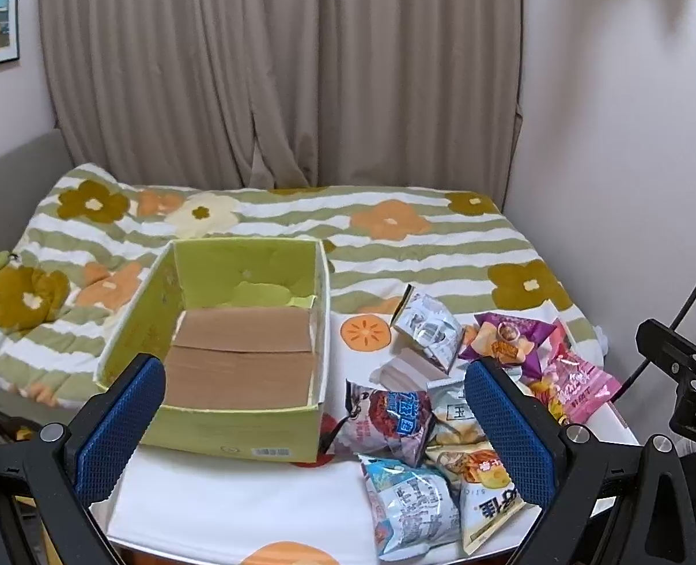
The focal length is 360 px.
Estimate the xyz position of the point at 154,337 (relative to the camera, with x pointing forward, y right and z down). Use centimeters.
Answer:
(43.9, -26.8, 8.2)

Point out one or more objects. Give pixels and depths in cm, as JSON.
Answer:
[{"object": "green box", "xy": [231, 342], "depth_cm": 51.0}]

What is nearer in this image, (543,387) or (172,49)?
(543,387)

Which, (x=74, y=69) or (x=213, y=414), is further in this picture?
(x=74, y=69)

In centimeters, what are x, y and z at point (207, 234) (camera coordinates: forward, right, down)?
(111.3, -46.7, -15.7)

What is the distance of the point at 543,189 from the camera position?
1206mm

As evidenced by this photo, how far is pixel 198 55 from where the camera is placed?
1103 mm

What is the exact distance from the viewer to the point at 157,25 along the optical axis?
100.4 cm

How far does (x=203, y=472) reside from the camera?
1.133ft

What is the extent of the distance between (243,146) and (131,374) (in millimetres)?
1449

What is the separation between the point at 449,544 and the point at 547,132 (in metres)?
1.346

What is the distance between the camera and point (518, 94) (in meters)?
1.244

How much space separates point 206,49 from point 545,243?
1517 mm

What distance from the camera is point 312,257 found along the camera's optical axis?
548mm

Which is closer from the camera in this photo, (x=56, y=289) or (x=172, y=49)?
(x=56, y=289)

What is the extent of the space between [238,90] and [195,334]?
111.8 cm

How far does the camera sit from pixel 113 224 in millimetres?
1029

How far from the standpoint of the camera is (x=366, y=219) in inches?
48.07
